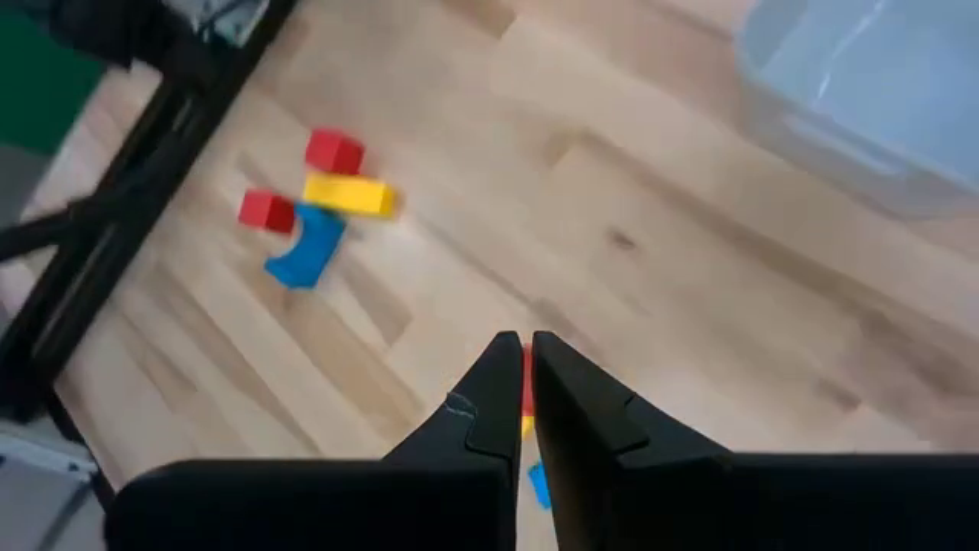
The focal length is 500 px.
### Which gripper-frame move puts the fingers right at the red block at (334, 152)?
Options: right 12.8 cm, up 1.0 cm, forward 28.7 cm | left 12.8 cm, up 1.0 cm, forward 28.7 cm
left 12.8 cm, up 1.0 cm, forward 28.7 cm

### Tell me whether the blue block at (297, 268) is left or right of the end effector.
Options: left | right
left

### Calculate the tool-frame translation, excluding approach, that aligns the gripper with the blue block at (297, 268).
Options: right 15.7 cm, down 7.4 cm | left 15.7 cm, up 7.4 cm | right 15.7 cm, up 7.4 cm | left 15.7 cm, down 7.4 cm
left 15.7 cm, down 7.4 cm

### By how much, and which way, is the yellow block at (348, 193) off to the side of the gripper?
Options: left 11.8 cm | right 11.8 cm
left 11.8 cm

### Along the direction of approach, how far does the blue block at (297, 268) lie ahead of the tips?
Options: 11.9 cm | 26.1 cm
26.1 cm

